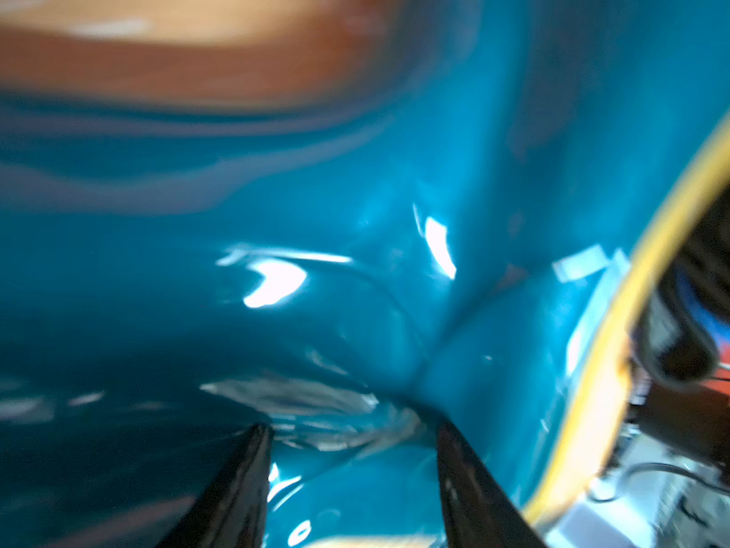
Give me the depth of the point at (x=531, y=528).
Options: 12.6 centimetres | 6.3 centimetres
6.3 centimetres

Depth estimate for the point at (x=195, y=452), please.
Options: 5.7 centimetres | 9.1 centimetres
9.1 centimetres

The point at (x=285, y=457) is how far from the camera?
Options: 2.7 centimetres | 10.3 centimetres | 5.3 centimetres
10.3 centimetres

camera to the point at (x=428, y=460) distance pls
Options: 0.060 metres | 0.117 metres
0.117 metres

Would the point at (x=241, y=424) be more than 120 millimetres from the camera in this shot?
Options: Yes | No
No

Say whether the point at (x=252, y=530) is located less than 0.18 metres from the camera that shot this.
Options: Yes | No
Yes

